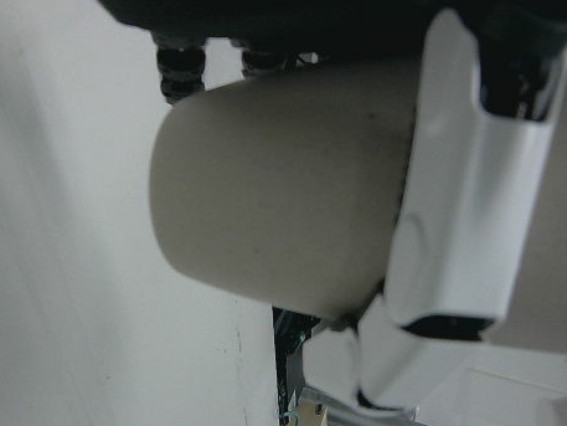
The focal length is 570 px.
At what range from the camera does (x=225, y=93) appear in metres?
0.127

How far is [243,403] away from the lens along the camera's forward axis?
3.063ft

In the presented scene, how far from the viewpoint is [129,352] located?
0.537 meters

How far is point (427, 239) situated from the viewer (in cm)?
8.2

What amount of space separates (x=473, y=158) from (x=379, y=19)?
2.7cm

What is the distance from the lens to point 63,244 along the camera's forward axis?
41.2cm

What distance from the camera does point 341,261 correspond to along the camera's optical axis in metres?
0.108

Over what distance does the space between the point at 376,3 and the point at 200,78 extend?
0.378ft

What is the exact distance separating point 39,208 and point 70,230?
4.0 cm

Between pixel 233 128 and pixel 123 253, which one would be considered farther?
pixel 123 253

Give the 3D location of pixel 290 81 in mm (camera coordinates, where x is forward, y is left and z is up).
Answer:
(120, -2, 28)

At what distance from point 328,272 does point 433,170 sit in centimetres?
3.6

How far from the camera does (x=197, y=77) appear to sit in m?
0.184

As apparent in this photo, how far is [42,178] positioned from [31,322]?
10.2 cm

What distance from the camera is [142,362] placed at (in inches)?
22.15

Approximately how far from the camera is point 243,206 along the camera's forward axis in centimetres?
11.6

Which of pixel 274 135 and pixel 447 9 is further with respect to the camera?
pixel 274 135

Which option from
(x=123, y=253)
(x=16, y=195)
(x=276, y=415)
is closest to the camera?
(x=16, y=195)

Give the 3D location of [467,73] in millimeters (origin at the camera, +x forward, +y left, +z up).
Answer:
(74, -24, 18)

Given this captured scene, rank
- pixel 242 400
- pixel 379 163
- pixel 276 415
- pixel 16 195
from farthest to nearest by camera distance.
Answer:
1. pixel 276 415
2. pixel 242 400
3. pixel 16 195
4. pixel 379 163

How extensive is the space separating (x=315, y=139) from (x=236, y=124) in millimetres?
19

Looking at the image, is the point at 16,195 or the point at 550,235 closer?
the point at 550,235

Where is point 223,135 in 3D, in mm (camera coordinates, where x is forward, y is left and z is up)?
(119, 12, 16)
